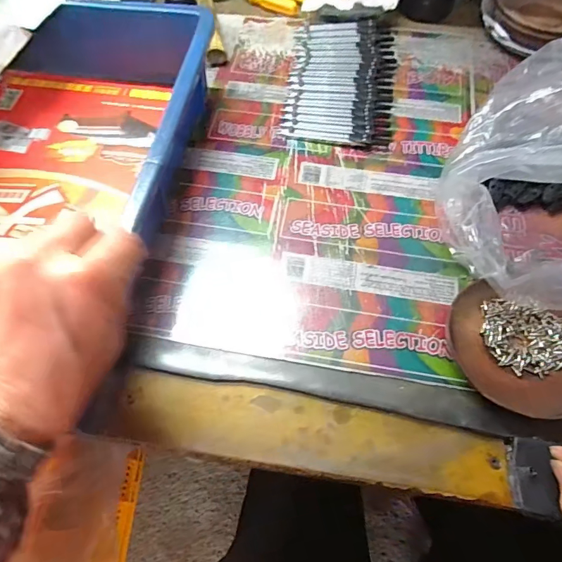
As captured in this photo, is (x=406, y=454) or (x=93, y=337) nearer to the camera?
(x=93, y=337)

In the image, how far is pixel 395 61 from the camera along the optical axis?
0.514 meters

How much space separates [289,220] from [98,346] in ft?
0.817

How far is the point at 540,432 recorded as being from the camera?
288 mm

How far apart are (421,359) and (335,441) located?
0.095m

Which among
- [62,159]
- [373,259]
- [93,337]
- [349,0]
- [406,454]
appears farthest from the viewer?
[349,0]

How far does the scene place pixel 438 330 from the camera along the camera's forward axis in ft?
1.081

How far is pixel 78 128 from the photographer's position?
0.444 meters

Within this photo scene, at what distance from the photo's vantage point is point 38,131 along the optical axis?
0.439 meters

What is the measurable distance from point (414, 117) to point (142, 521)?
0.868 metres

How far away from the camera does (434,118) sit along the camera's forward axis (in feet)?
1.539

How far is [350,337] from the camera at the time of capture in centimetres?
32.7

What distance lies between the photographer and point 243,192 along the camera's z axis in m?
0.405

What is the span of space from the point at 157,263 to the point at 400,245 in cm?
22.3

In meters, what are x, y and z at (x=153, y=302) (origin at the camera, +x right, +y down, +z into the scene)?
(-0.111, 0.020, 0.339)

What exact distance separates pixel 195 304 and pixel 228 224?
0.289 feet

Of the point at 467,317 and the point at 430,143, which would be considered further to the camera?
the point at 430,143

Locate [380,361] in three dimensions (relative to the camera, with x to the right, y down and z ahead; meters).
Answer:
(0.078, 0.065, 0.314)

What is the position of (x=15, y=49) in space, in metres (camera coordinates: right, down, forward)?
(-0.257, -0.221, 0.400)

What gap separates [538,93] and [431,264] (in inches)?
5.72

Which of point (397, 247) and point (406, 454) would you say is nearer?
point (406, 454)

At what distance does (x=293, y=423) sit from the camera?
0.289 m

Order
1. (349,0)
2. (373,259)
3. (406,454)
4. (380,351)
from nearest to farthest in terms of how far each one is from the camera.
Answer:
(406,454), (380,351), (373,259), (349,0)
